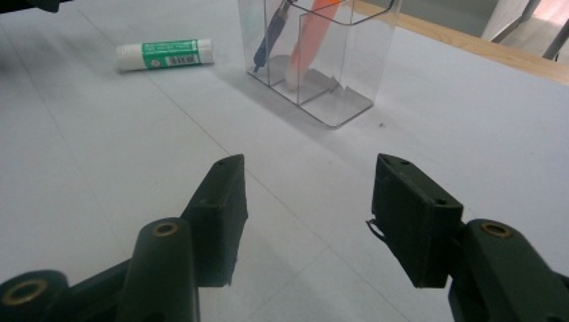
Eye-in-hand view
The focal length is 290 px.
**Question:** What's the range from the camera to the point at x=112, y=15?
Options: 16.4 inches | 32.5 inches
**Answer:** 16.4 inches

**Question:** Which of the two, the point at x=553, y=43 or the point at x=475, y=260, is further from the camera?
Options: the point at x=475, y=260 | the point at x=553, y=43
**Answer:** the point at x=553, y=43

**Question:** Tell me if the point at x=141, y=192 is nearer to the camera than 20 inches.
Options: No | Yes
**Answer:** Yes

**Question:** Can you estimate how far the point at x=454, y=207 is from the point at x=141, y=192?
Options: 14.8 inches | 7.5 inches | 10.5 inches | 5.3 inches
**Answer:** 7.5 inches

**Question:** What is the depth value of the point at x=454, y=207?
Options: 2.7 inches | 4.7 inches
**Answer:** 2.7 inches

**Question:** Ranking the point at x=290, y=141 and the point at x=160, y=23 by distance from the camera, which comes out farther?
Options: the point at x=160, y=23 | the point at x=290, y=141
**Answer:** the point at x=160, y=23

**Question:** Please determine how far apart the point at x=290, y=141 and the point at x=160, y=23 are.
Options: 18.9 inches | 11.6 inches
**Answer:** 11.6 inches

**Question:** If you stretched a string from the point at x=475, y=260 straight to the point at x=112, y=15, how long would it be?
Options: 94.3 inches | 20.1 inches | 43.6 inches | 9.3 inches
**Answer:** 20.1 inches

